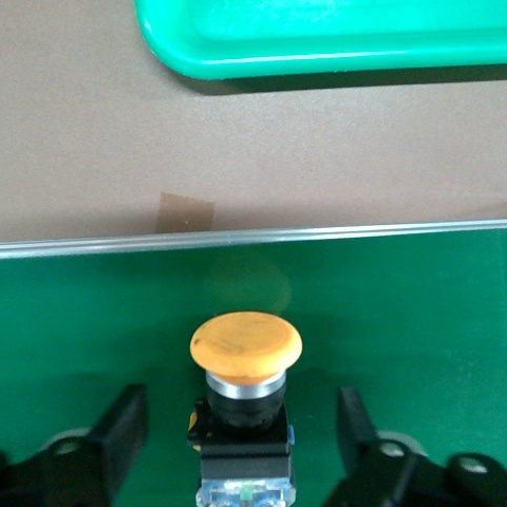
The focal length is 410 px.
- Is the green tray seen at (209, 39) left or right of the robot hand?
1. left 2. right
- 1. left
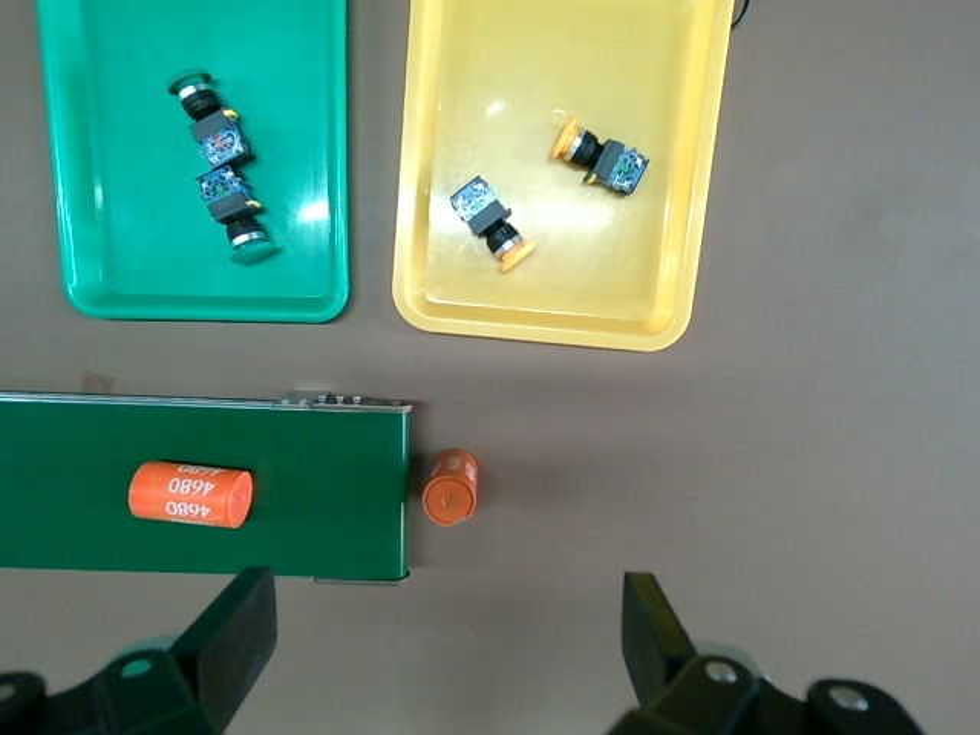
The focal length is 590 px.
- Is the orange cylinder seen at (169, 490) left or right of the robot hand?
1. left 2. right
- 1. left
